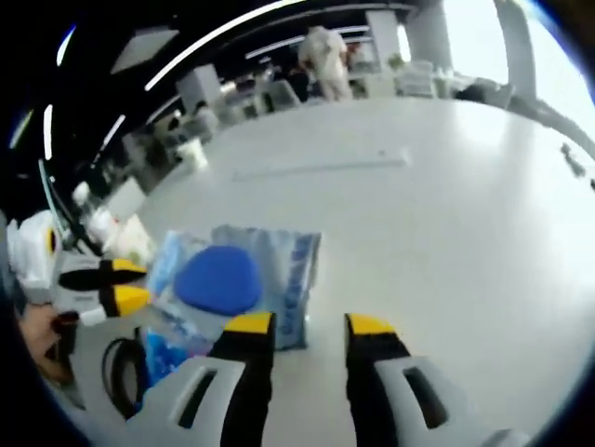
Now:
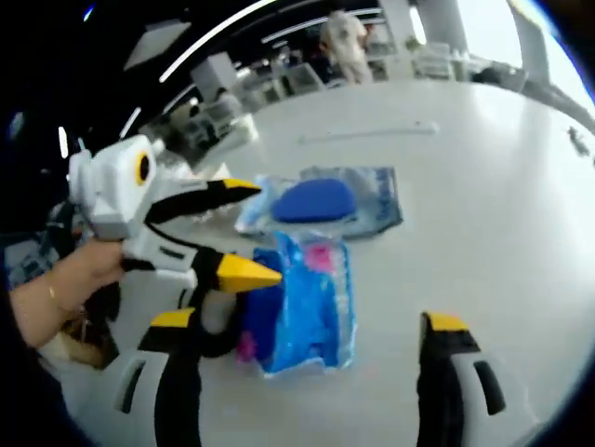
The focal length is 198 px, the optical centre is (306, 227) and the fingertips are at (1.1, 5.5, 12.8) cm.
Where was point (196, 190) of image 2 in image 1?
[89, 268]
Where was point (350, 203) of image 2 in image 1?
[251, 294]
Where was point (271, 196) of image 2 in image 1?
[180, 260]
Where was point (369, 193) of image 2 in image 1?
[277, 281]
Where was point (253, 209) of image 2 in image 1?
[160, 275]
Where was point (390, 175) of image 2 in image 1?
[312, 252]
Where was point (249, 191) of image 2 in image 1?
[135, 274]
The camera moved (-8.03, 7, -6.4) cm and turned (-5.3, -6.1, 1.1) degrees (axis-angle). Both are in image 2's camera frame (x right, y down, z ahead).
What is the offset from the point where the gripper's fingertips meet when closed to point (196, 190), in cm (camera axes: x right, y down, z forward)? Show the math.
Same point in image 1: (89, 268)
Lens distortion: too large to triangulate
Depth by eye ≈ 18.4 cm
Right of the camera ≈ -11.6 cm
Down from the camera ≈ -3.9 cm
Offset = (right, down, depth) − fingertips = (-11.6, -3.9, 18.4) − (1.1, 5.5, 12.8) = (-12.7, -9.4, 5.6) cm
Between the fingers? no
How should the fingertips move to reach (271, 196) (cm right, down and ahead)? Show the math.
Same point in image 1: (180, 260)
Lens distortion: too large to triangulate
Depth by eye ≈ 29.1 cm
Right of the camera ≈ -5.1 cm
Down from the camera ≈ -4.7 cm
Offset = (right, down, depth) − fingertips = (-5.1, -4.7, 29.1) − (1.1, 5.5, 12.8) = (-6.2, -10.2, 16.3) cm
Between the fingers? no
